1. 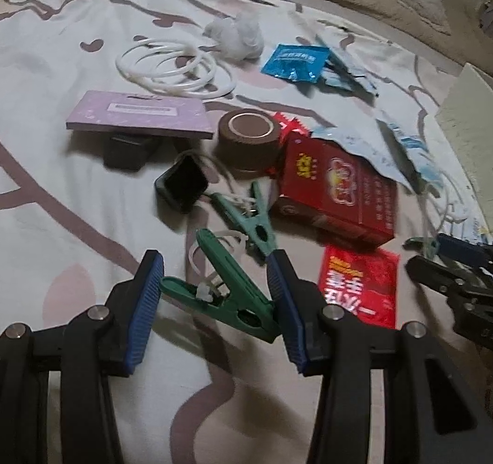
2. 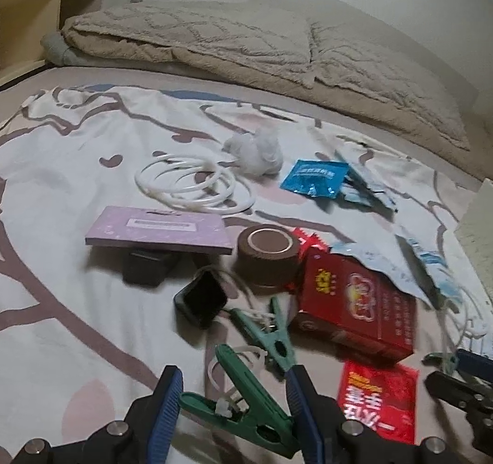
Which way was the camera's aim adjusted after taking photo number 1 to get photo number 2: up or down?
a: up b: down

a

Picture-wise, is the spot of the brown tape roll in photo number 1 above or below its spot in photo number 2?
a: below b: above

b

